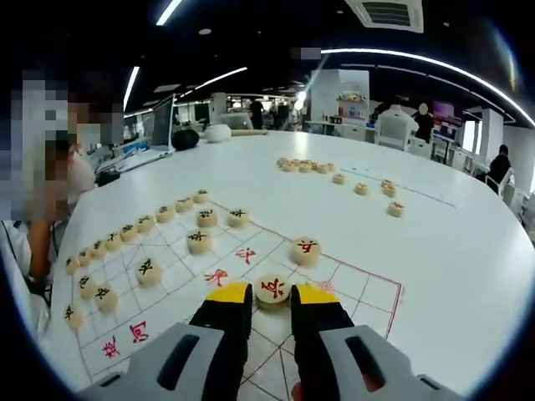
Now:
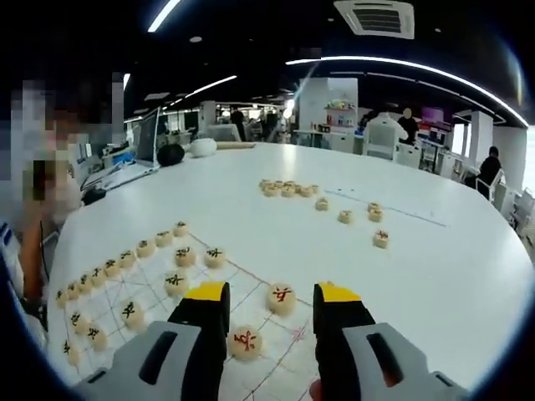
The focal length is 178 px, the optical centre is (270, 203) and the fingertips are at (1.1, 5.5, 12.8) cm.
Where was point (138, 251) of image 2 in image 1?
[157, 217]
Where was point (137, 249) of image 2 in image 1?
[156, 214]
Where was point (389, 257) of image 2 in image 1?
[404, 226]
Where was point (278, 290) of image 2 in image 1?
[304, 242]
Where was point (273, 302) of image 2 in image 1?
[299, 253]
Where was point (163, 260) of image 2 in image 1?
[183, 223]
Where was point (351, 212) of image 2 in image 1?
[366, 186]
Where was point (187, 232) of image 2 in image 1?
[208, 200]
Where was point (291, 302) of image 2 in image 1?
[316, 255]
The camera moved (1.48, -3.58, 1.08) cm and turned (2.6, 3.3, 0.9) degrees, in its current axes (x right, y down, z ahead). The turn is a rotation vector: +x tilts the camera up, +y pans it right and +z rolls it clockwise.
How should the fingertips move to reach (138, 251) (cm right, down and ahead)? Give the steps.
Match in image 1: (157, 217)
Lens distortion: too large to triangulate
Depth: about 18.8 cm
Right of the camera: about -18.1 cm
Down from the camera: about 6.6 cm
From the fingertips = (right, down, depth) - fingertips = (-18.1, 6.6, 18.8) - (1.1, 5.5, 12.8) = (-19.2, 1.1, 6.0) cm
Between the fingers? no
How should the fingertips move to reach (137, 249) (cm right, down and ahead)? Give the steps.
Match in image 1: (156, 214)
Lens distortion: too large to triangulate
Depth: about 18.9 cm
Right of the camera: about -18.3 cm
Down from the camera: about 6.3 cm
From the fingertips = (right, down, depth) - fingertips = (-18.3, 6.3, 18.9) - (1.1, 5.5, 12.8) = (-19.4, 0.8, 6.1) cm
Between the fingers? no
